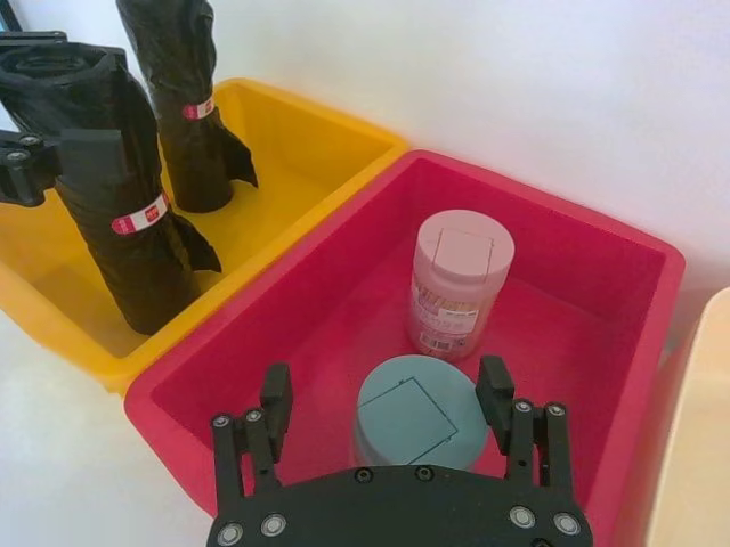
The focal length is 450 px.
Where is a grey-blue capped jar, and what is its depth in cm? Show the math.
Location: (423, 421)
Endpoints: (357, 408), (484, 414)
Apparent size = √((484 − 357)² + (414 − 408)²) = 127 px
Real size ≈ 4.3 cm
Distance = focal length × real size / apparent size = 450 × 4.3 / 127 = 15.2 cm
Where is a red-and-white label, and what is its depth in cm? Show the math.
Location: (139, 214)
Endpoints: (114, 232), (167, 205)
Apparent size = √((167 − 114)² + (232 − 205)²) = 59 px
Real size ≈ 2.8 cm
Distance = focal length × real size / apparent size = 450 × 2.8 / 59 = 21.4 cm
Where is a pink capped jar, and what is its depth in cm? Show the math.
Location: (461, 285)
Endpoints: (413, 271), (498, 296)
Apparent size = √((498 − 413)² + (296 − 271)²) = 89 px
Real size ≈ 4.6 cm
Distance = focal length × real size / apparent size = 450 × 4.6 / 89 = 23.3 cm
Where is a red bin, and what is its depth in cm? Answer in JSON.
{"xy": [544, 198], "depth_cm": 28.1}
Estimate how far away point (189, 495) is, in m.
0.16
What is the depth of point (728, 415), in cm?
25.4
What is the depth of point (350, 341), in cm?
28.1
